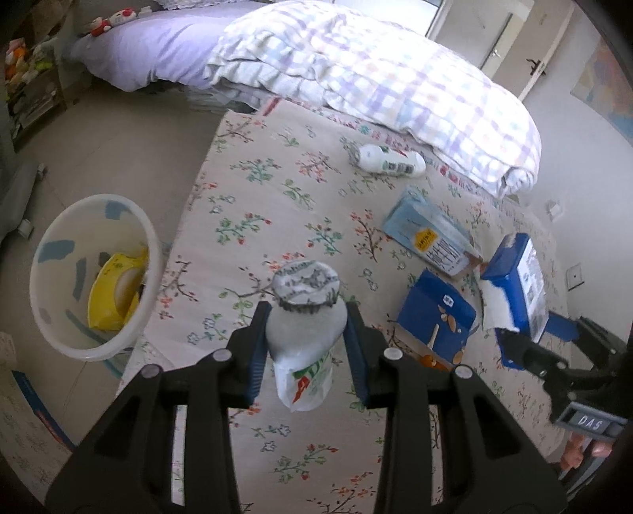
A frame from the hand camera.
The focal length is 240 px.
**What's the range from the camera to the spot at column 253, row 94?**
~17.5 inches

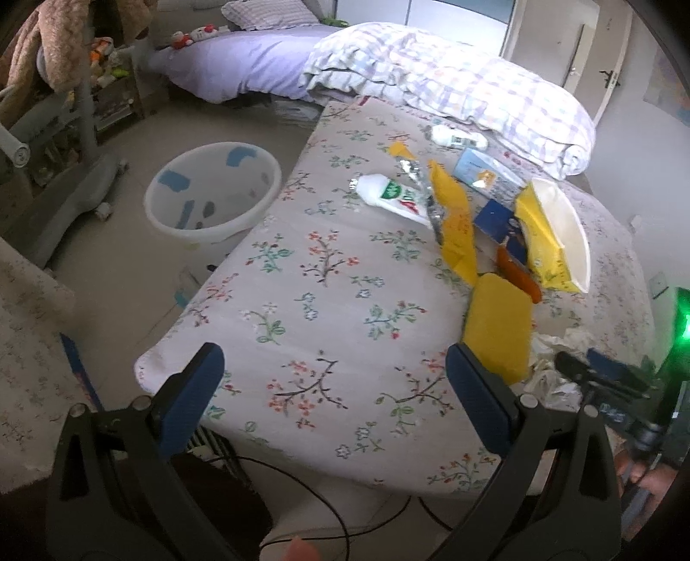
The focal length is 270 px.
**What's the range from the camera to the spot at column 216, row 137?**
~36.0 inches

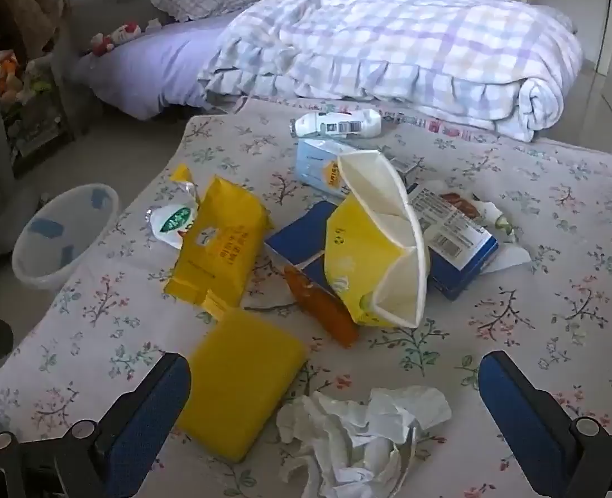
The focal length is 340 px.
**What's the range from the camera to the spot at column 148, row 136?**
~50.1 inches

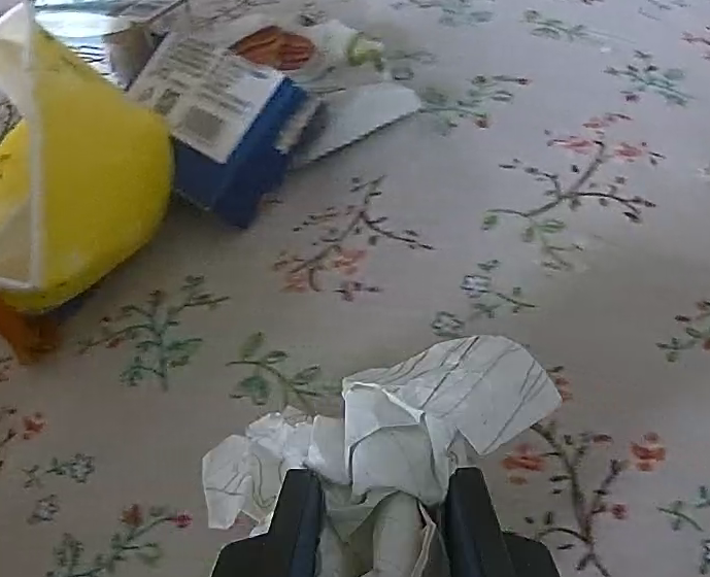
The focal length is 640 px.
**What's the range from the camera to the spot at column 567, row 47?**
~10.7 inches

